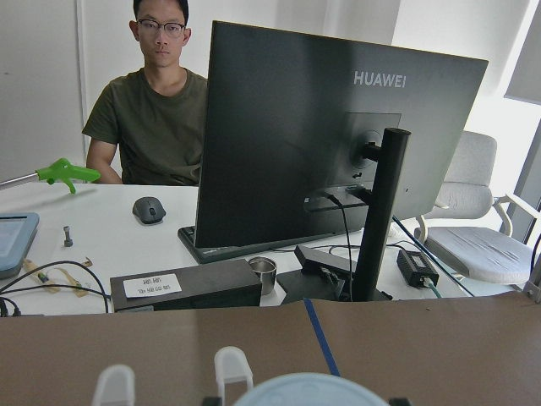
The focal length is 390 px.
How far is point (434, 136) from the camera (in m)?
0.716
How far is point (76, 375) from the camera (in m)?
0.394
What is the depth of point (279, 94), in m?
0.524
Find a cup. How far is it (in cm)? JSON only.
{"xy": [264, 266], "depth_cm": 74.3}
